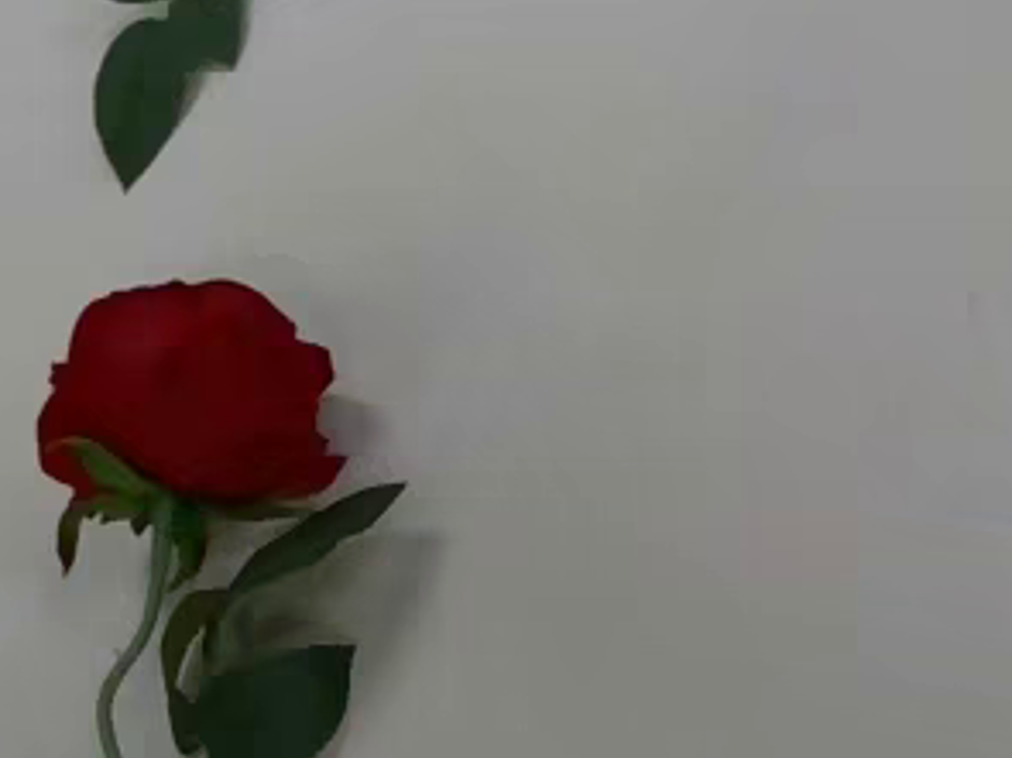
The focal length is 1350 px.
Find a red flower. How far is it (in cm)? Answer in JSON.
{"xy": [210, 392], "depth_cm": 37.2}
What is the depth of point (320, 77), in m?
0.50
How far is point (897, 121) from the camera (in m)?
0.35
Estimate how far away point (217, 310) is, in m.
0.37
